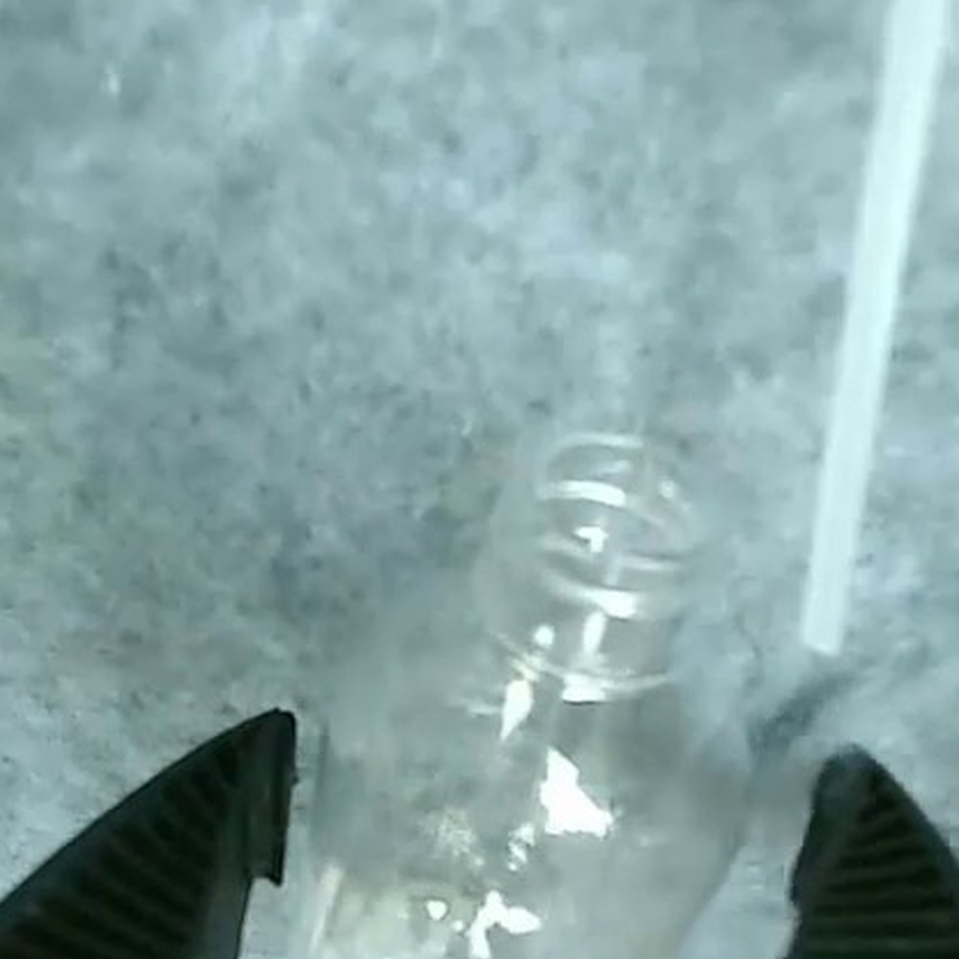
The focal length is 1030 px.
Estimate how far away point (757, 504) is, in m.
0.100
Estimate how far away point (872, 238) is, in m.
0.083
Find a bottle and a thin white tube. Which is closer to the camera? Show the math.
Bottle: pixel (527, 817), depth ≈ 12.5 cm
Thin white tube: pixel (916, 35), depth ≈ 7.4 cm
Compare the depths: 7.4 < 12.5
Answer: thin white tube
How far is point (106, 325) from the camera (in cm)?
10.1
